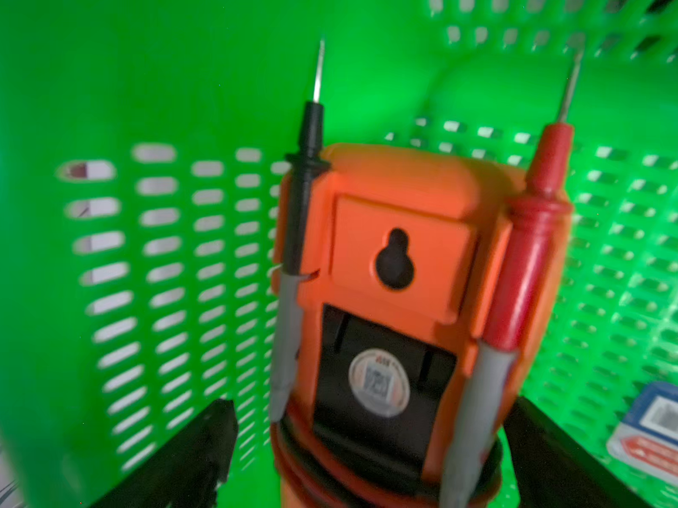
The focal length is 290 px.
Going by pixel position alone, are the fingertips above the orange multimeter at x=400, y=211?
no

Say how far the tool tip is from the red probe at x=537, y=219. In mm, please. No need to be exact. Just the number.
75

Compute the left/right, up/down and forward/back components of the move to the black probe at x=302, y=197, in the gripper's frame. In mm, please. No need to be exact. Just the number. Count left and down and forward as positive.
19, -63, 16

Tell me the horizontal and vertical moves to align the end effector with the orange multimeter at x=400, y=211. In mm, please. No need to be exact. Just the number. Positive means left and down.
-8, -61

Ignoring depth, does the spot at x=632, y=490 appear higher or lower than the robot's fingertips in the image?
lower

